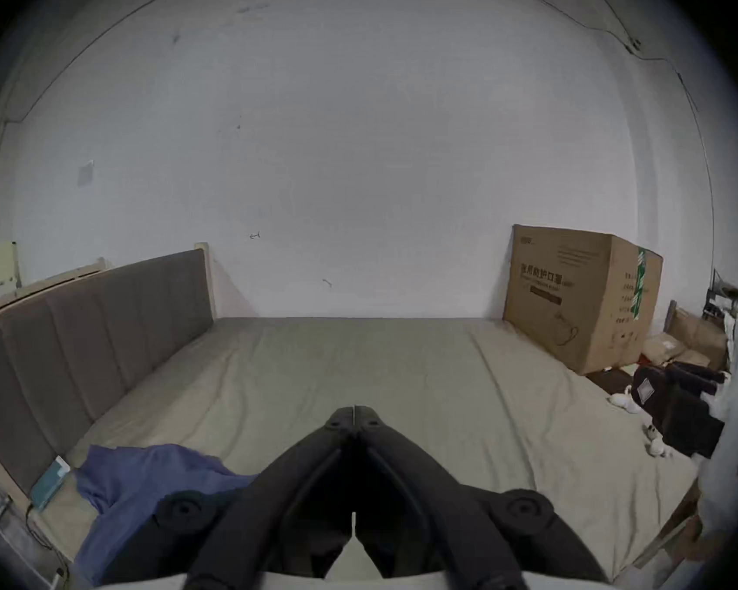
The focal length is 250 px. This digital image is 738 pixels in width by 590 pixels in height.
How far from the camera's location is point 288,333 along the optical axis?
36.94 inches

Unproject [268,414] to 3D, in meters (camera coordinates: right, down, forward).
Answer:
(-0.227, 0.273, 0.492)

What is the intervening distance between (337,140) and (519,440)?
47.49 inches

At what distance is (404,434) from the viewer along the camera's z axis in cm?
46.2

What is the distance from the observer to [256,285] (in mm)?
1081

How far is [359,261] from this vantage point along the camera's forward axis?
1.09m

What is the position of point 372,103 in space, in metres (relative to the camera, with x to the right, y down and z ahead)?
(0.032, -0.861, 0.900)

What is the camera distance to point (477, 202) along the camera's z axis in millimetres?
1057

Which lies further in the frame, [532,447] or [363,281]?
[363,281]

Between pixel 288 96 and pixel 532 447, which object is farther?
pixel 288 96

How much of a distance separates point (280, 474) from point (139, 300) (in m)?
0.84

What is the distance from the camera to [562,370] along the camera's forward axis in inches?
26.72

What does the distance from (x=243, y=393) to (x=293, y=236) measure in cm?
71.0

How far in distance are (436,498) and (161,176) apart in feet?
4.98

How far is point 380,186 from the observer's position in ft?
3.32

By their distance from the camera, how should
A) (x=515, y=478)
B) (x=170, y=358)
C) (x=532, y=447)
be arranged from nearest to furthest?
(x=515, y=478), (x=532, y=447), (x=170, y=358)

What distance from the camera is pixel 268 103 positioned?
0.86 m
